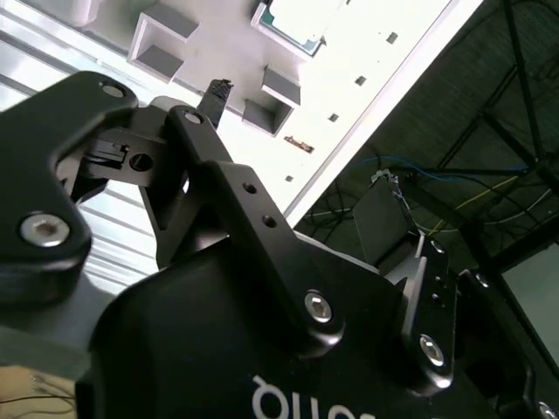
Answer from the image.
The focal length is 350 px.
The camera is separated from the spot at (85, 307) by 6.2 cm.
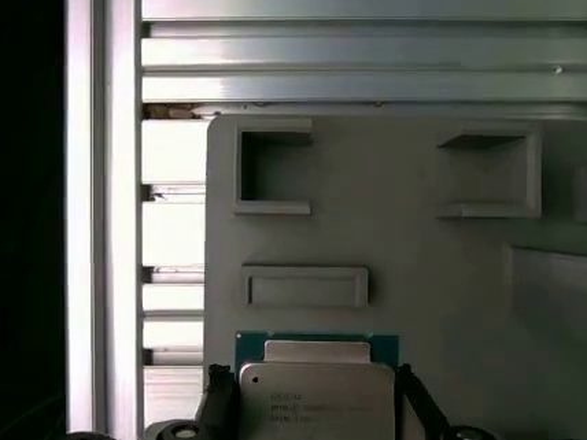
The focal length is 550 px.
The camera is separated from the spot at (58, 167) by 108.0 cm.
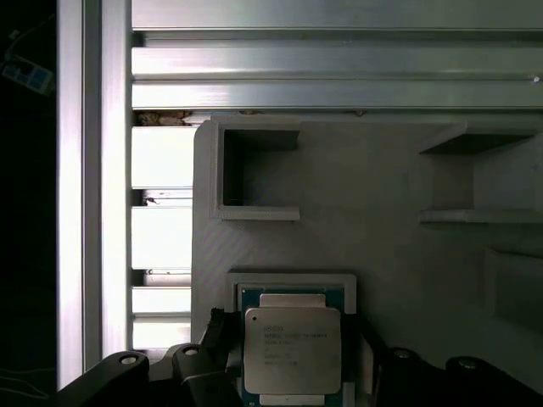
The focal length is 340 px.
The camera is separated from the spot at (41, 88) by 98.9 cm.
